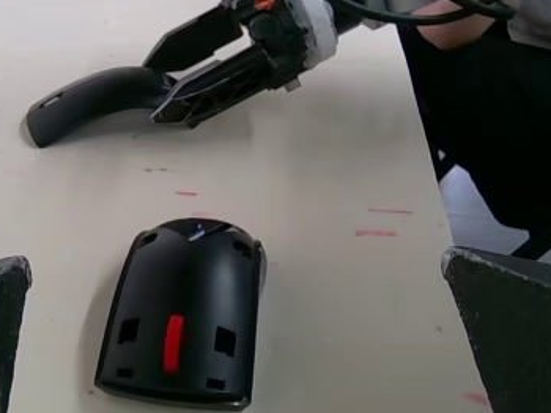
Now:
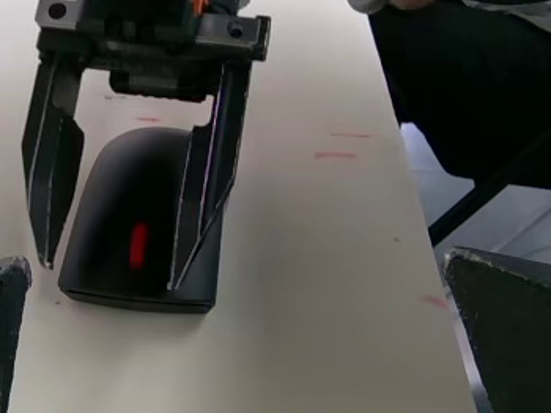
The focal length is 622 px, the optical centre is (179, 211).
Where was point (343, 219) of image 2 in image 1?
[383, 307]
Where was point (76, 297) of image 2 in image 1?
[110, 390]
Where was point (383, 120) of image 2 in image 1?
[425, 194]
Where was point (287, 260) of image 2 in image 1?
[323, 352]
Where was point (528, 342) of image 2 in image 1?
on the gripper
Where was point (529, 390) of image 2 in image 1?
on the gripper
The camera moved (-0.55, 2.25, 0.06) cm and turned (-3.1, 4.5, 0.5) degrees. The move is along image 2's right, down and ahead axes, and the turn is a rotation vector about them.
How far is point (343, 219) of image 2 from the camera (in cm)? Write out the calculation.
Match in image 1: (383, 307)
Lens distortion: small
Without the rotation = (383, 307) rotated by (3.1, -4.5, -0.5) degrees = (330, 270)
Parallax in y = 270 - 219 = 51 px
Pixels from centre = 270 - 211 = 59 px
Depth = (focal length * move down - pixels from centre * move ahead) / parallax = (622 * 2.25 - 59 * 0.06) / 51 = (1399.5 - 3.54) / 51 = 1395.96 / 51 = 27.4 cm
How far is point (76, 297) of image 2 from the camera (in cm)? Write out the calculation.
Match in image 1: (110, 390)
Lens distortion: small
Without the rotation = (110, 390) rotated by (3.1, -4.5, -0.5) degrees = (63, 357)
Parallax in y = 357 - 297 = 60 px
Pixels from centre = 357 - 211 = 146 px
Depth = (focal length * move down - pixels from centre * move ahead) / parallax = (622 * 2.25 - 146 * 0.06) / 60 = (1399.5 - 8.76) / 60 = 1390.74 / 60 = 23.2 cm
